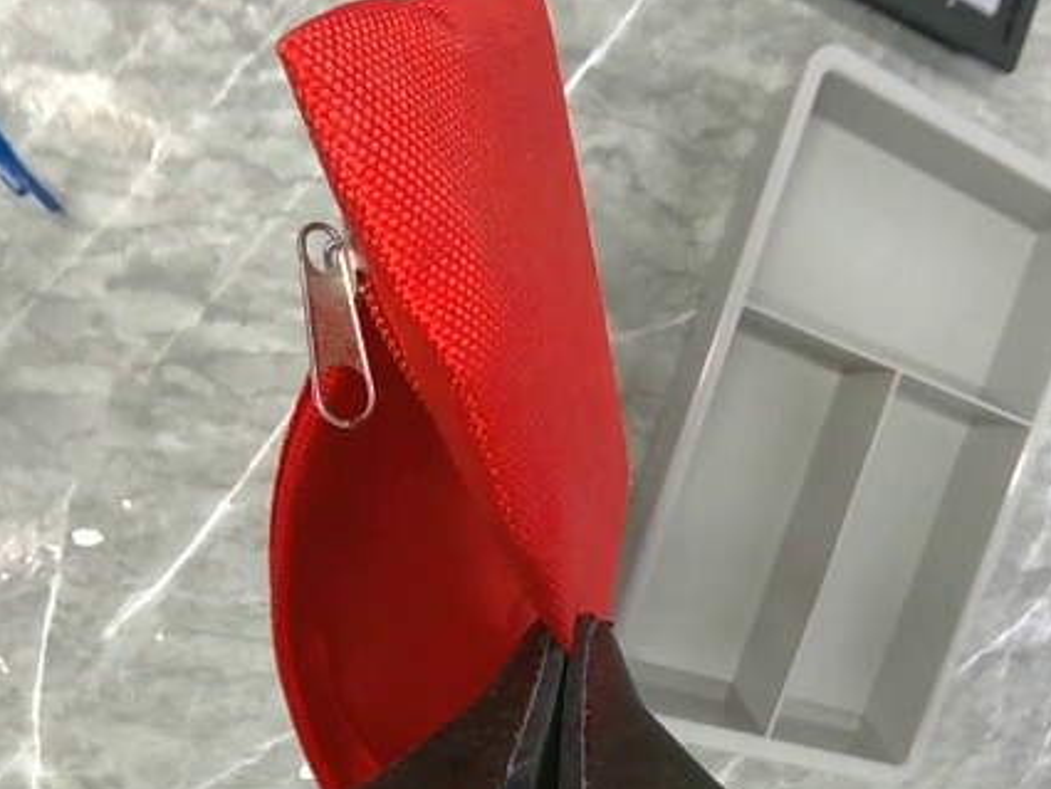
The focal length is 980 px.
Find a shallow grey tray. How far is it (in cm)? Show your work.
Pixel: (913, 265)
Edges: (726, 747), (963, 123)
Size in pixels = √((963 − 726)² + (747 − 123)²) = 667 px
True size ≈ 23.3 cm
Depth = focal length × true size / size in pixels = 980 × 23.3 / 667 = 34.2 cm
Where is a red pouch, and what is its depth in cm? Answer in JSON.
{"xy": [451, 523], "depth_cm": 16.8}
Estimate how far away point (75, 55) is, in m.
0.272
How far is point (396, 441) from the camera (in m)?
0.153
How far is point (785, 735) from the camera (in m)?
0.368
